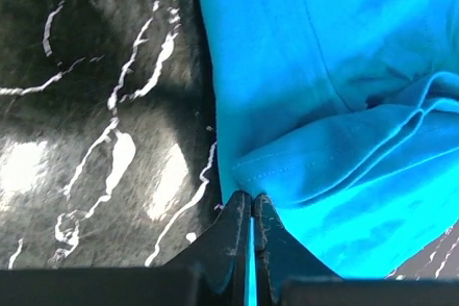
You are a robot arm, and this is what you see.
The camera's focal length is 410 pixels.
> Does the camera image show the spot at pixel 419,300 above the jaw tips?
no
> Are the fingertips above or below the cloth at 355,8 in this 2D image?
below
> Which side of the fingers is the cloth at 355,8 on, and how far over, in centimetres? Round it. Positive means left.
-5
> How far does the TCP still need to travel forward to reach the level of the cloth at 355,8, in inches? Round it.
3
